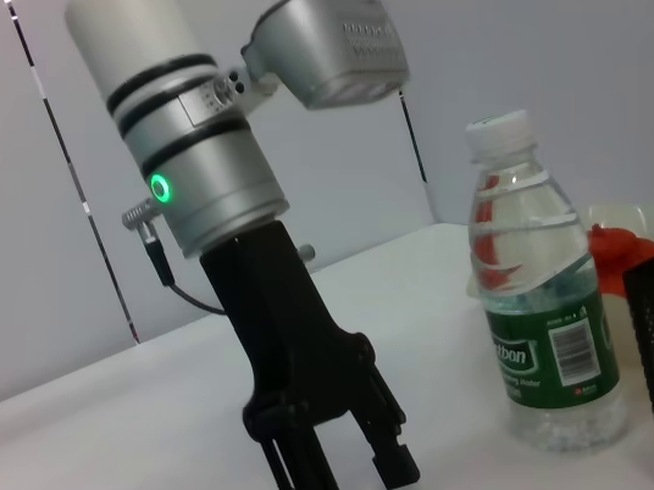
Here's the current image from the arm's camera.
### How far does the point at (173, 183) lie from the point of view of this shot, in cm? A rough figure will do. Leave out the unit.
34

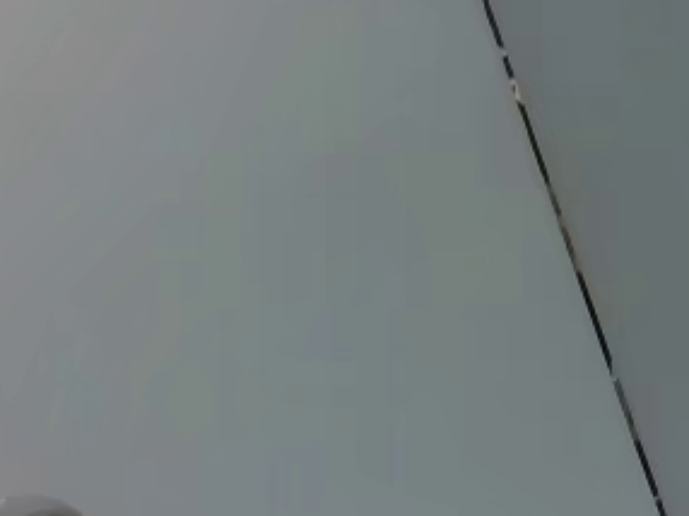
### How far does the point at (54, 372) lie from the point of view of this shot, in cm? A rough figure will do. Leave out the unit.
90

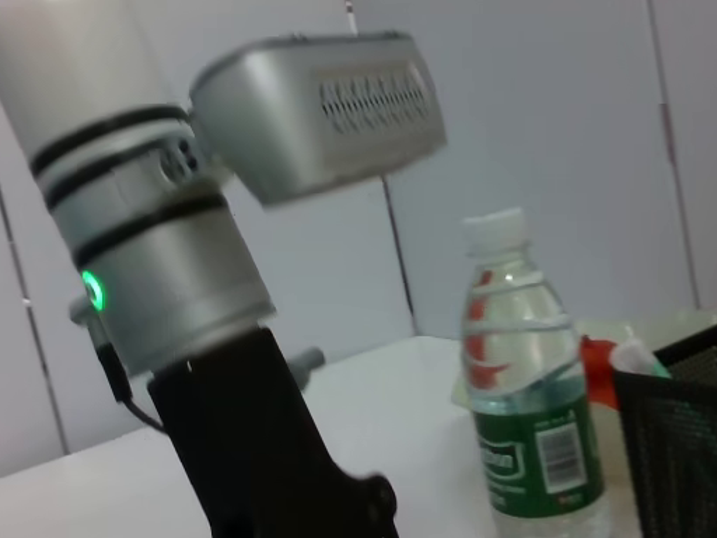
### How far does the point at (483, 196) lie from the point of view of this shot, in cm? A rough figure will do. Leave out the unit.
84

